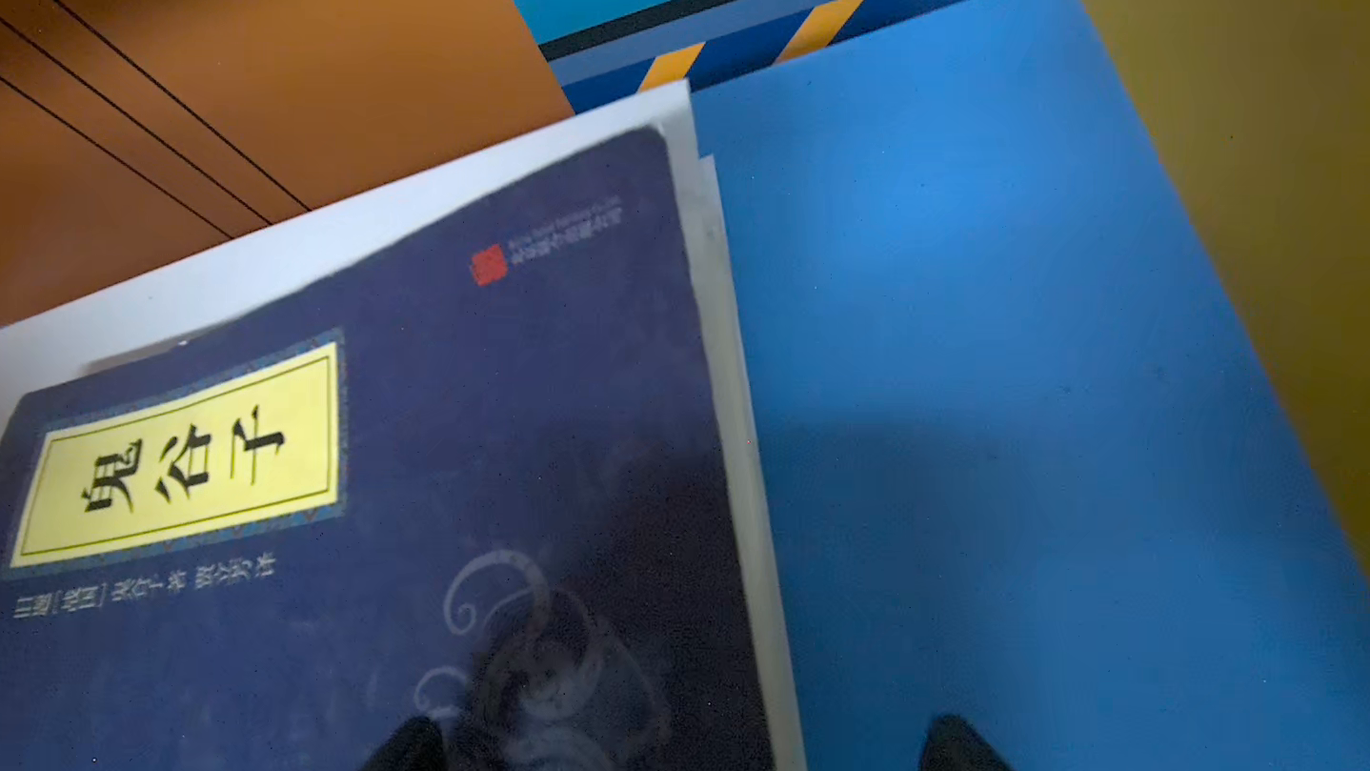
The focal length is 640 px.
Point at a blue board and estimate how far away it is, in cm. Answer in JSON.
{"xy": [1066, 560], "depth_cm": 11.5}
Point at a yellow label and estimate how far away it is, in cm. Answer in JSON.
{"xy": [221, 457], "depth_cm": 13.4}
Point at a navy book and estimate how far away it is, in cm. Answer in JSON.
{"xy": [354, 517], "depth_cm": 11.8}
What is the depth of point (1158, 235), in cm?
13.1
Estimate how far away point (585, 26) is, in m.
0.32
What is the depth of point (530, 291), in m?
0.11
